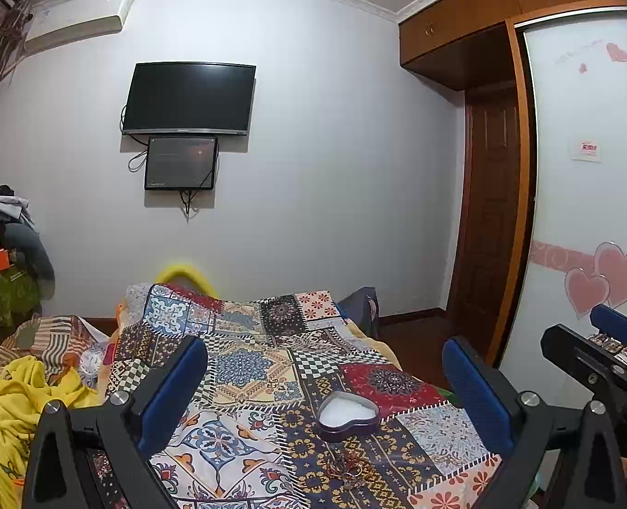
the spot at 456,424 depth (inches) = 14
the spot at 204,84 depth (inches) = 50
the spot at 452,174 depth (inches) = 83
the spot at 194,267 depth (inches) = 61
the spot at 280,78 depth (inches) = 58
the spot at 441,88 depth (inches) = 75
